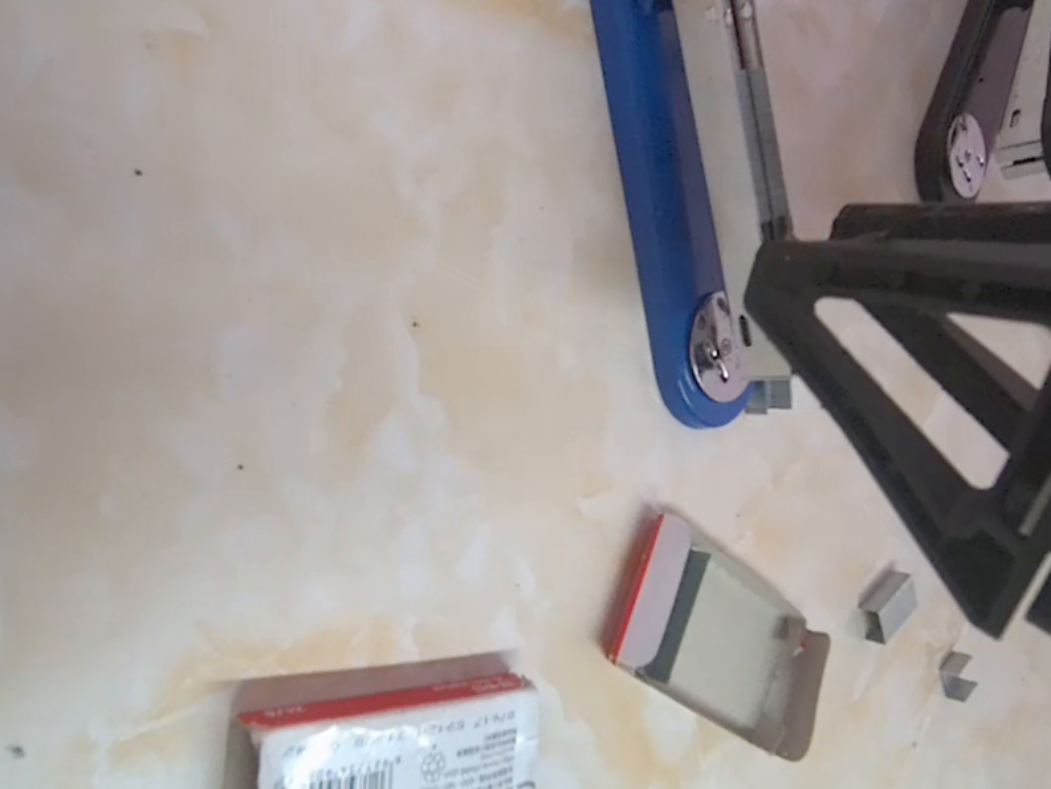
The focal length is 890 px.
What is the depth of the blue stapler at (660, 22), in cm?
21.1
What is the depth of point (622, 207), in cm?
23.2
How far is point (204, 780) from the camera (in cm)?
16.8
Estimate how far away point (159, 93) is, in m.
0.160
